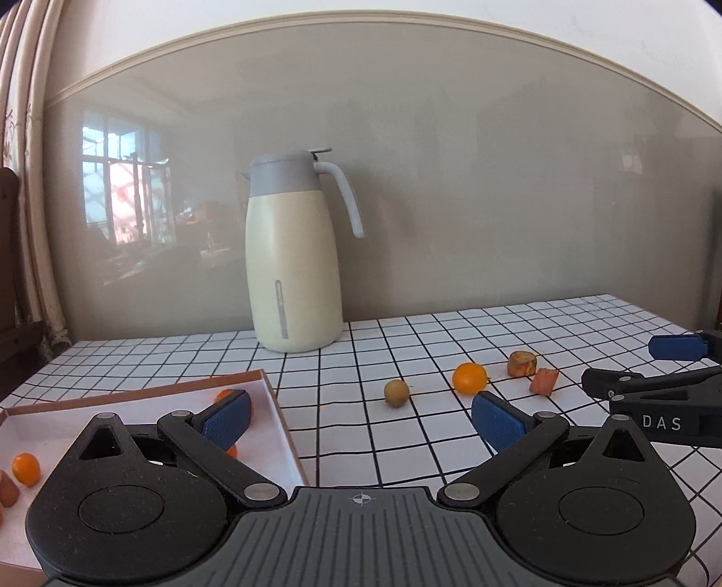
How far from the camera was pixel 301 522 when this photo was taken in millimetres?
50

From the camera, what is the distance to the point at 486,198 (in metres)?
0.57

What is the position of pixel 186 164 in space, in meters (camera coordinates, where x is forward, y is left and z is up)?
(0.511, 0.303, 0.228)

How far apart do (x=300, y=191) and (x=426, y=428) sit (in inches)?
12.48

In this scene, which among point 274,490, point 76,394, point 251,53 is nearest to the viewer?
point 274,490

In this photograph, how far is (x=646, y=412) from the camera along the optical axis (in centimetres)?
11.1

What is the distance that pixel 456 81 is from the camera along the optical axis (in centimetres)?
51.3

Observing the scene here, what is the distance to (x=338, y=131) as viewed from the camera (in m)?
0.52

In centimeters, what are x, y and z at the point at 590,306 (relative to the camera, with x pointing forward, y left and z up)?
(54.6, -43.7, -2.0)

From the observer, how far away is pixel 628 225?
60.6 cm

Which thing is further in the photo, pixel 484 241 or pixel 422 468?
pixel 484 241

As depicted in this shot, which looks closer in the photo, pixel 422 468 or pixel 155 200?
pixel 422 468

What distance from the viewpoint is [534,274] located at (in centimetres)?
61.1

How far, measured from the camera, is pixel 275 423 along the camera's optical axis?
28.4 cm

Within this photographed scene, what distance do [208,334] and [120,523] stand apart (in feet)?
1.79

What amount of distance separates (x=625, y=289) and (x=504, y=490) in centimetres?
84.0

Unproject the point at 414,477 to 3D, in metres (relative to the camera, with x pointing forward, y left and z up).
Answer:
(0.227, -0.040, -0.136)

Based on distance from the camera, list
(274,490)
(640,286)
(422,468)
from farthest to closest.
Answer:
(640,286), (422,468), (274,490)

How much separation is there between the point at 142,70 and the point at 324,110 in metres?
0.38

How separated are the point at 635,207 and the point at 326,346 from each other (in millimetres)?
764

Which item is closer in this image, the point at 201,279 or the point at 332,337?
the point at 332,337

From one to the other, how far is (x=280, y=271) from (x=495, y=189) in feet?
1.33

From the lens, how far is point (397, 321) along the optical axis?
1.827 ft
